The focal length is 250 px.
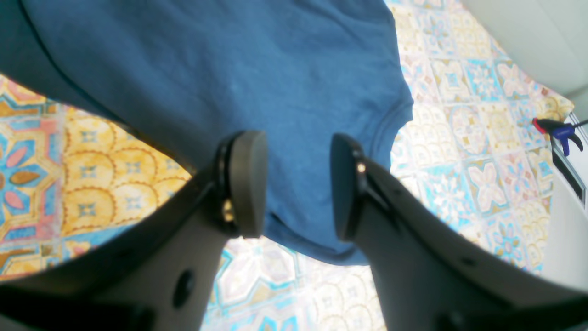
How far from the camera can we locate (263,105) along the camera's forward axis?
0.840 feet

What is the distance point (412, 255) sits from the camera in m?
0.06

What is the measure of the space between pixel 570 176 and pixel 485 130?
259mm

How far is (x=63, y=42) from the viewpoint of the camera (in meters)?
0.20

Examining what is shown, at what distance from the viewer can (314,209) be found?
251mm

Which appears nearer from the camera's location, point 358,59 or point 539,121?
point 358,59

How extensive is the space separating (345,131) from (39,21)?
0.945 ft

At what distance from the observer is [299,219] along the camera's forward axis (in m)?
0.24

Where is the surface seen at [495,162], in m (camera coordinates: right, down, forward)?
(0.319, -0.006, 0.398)

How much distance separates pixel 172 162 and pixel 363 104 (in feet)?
0.75

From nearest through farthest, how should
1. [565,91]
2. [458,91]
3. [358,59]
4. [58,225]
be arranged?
[58,225] < [358,59] < [458,91] < [565,91]

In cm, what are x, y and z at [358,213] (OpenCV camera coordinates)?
(2.3, 1.8, 9.3)

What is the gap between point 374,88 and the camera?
12.83 inches

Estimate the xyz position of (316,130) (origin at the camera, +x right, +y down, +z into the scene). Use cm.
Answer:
(2.4, -3.9, 28.0)

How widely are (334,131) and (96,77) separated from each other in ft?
0.74

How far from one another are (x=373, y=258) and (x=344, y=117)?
0.768 ft

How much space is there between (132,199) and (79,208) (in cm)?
3.4

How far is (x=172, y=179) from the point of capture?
8.33 inches

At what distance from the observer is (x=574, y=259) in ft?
1.39

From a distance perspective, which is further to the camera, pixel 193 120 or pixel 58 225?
pixel 193 120

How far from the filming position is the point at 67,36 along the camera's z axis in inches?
7.77

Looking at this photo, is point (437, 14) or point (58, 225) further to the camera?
point (437, 14)

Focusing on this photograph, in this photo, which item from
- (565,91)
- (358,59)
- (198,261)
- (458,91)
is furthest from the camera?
(565,91)
